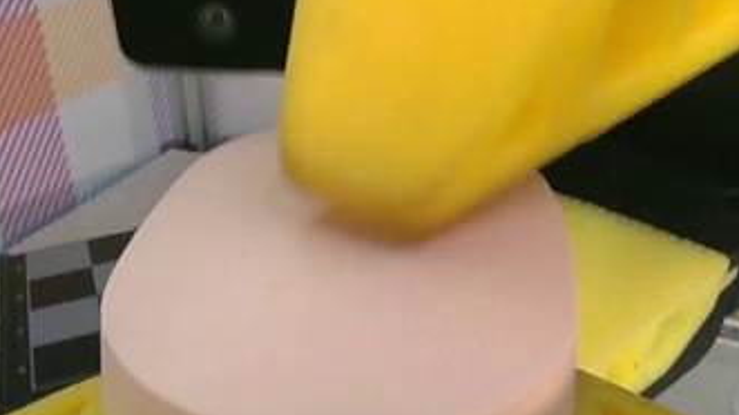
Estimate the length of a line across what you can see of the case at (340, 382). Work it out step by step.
Actual size ≈ 3.5 cm
Opposite edges: (101, 382), (574, 382)
Apparent size = 574 − 101 = 473 px
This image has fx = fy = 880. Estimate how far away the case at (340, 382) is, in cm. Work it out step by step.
Depth = focal length × actual size / apparent size = 880 × 3.5 / 473 = 6.5 cm
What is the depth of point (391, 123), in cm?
7.1
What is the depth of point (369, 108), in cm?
7.2
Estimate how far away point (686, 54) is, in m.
0.081
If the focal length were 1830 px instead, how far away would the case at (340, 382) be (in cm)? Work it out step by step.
Depth = focal length × actual size / apparent size = 1830 × 3.5 / 473 = 13.5 cm
